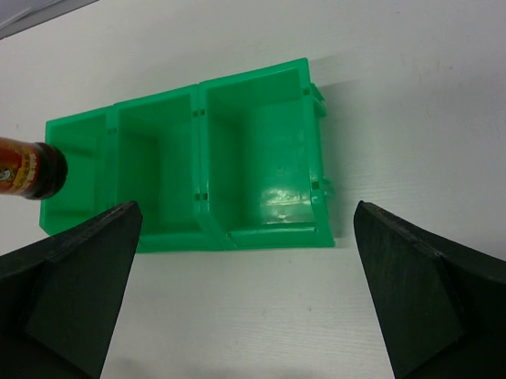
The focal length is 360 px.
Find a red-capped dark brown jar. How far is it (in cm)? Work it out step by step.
Position in the image: (34, 169)
Opposite edges: (1, 193), (13, 139)
Apparent span = √((13 − 1)² + (193 − 139)²) = 55 px
Physical span ≈ 5.7 cm
Distance from the camera = focal length × physical span ÷ apparent span = 360 × 5.7 ÷ 55 = 37.3 cm
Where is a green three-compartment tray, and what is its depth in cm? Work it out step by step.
Position in the image: (218, 158)
Opposite edges: (182, 88), (187, 250)
Apparent span = √((187 − 182)² + (250 − 88)²) = 162 px
Physical span ≈ 18.2 cm
Distance from the camera = focal length × physical span ÷ apparent span = 360 × 18.2 ÷ 162 = 40.4 cm
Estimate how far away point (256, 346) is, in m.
0.39
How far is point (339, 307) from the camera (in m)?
0.36
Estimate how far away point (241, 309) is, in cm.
40.6
